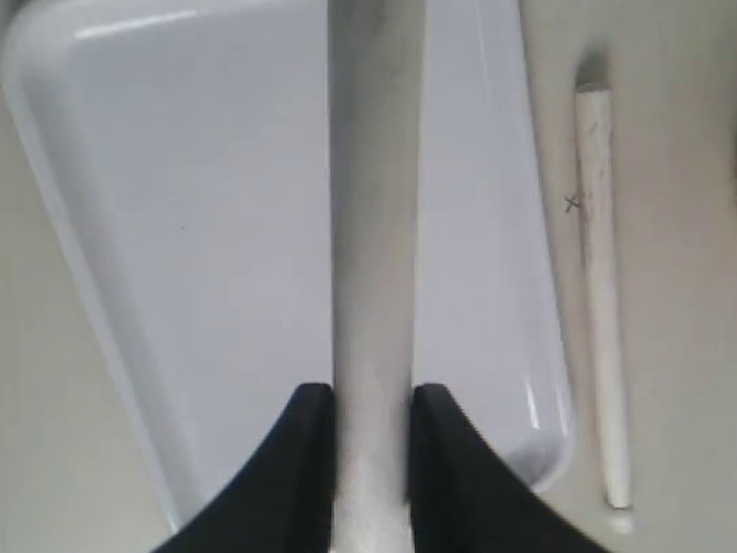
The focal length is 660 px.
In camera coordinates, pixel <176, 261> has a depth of 276 millimetres.
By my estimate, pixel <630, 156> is 299 millimetres from the camera.
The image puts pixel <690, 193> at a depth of 310 millimetres.
